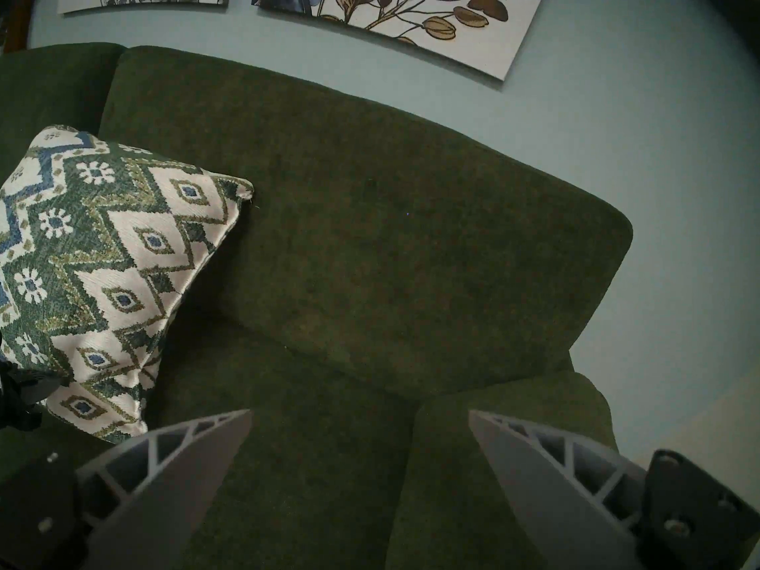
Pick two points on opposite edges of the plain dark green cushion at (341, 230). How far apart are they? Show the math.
Actual span: about 43.5 cm
Edges: (292, 347), (393, 108)
Span in the image = sqrt((393 - 292)^2 + (347 - 108)^2) = 259 px
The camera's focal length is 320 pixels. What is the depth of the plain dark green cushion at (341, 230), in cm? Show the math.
Distance from the camera = focal length * actual span / span in the image = 320 * 43.5 / 259 = 53.7 cm
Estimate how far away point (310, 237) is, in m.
0.51
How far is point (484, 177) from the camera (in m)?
0.46
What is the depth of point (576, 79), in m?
0.56
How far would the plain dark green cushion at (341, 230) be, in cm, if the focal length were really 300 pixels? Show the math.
Distance from the camera = focal length * actual span / span in the image = 300 * 43.5 / 259 = 50.4 cm
